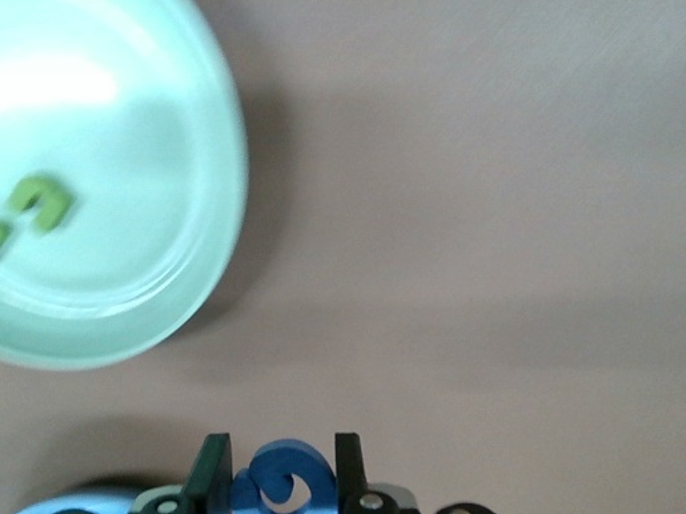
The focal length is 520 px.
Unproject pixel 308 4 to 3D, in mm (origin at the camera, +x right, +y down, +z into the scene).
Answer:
(-14, -102, 210)

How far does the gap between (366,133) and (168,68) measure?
0.09m

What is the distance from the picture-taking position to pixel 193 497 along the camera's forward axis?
4.61 inches

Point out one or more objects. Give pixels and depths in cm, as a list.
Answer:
- blue curled letter (284,496): 14.9 cm

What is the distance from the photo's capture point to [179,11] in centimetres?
21.2

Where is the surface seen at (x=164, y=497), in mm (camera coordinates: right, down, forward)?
(-41, 55, 115)

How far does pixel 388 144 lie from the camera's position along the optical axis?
0.734 feet

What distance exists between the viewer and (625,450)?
0.26 m

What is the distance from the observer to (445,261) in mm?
237

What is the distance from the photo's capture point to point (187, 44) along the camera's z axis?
0.21 metres

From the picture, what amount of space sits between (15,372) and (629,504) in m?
0.34

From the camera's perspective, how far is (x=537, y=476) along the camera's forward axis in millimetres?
267

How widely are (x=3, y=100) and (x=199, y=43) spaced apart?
0.315 feet

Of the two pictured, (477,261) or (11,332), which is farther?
(11,332)

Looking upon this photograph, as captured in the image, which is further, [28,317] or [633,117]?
[28,317]

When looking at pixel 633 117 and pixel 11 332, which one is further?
pixel 11 332

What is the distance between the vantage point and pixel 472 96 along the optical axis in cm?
21.5

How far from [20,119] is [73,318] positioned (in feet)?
0.32
